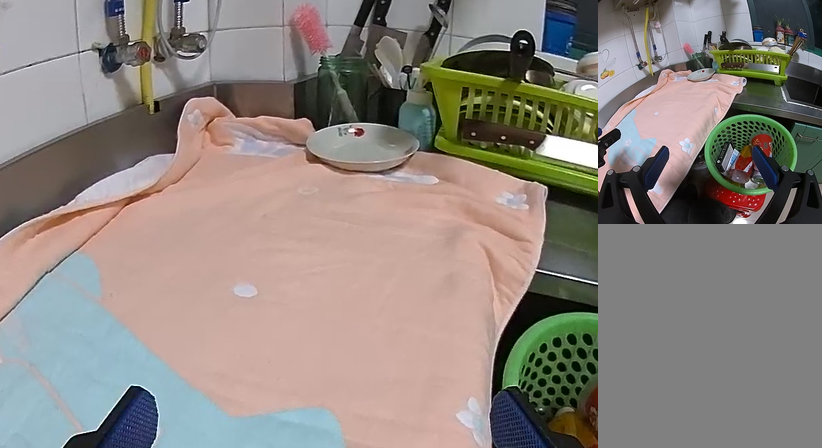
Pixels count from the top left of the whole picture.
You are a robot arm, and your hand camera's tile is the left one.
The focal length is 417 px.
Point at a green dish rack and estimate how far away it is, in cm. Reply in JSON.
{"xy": [550, 135], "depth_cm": 50.8}
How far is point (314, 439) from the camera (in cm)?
24.3
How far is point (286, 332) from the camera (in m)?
0.323
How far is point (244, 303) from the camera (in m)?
0.355
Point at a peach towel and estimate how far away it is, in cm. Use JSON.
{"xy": [253, 311], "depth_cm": 34.6}
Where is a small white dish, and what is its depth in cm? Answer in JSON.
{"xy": [362, 146], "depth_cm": 67.7}
